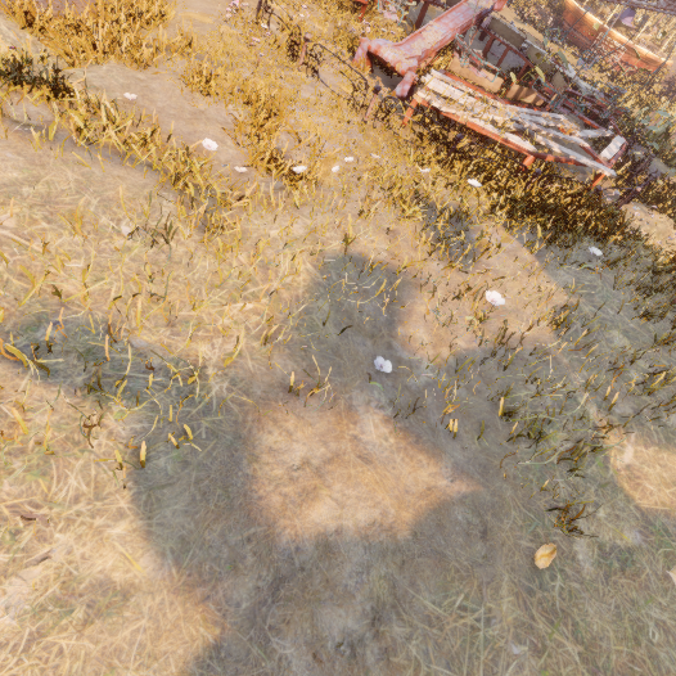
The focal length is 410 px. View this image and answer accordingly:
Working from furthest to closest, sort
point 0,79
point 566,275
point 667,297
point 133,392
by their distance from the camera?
point 667,297 → point 566,275 → point 0,79 → point 133,392

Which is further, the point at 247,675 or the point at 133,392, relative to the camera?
the point at 133,392

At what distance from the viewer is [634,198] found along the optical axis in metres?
12.8

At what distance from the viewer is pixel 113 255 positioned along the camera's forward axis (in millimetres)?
4466

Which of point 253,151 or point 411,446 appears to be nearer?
point 411,446

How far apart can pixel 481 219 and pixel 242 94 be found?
5.22m

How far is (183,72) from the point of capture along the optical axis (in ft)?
25.9

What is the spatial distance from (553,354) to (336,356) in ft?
11.5

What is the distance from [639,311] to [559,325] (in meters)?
2.18

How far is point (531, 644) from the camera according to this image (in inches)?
138

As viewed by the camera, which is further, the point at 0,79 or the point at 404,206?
the point at 404,206

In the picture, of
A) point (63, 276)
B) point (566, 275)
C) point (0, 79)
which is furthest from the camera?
point (566, 275)

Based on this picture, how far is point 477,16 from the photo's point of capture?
39.4 ft

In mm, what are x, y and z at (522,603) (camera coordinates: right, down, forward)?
(1729, 2497, 3746)

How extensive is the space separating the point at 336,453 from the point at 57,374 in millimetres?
2632

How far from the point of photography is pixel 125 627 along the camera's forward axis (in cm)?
267

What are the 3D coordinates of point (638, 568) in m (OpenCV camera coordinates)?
(3.25, 2.51, 4.33)

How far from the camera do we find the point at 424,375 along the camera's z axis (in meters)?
5.44

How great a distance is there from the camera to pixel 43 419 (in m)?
3.25

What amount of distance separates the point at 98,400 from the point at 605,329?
7.34 m

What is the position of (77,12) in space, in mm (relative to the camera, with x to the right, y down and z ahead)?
(-4758, -5930, 7805)

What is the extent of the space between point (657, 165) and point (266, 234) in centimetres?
1831

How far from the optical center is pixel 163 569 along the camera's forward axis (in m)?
2.97
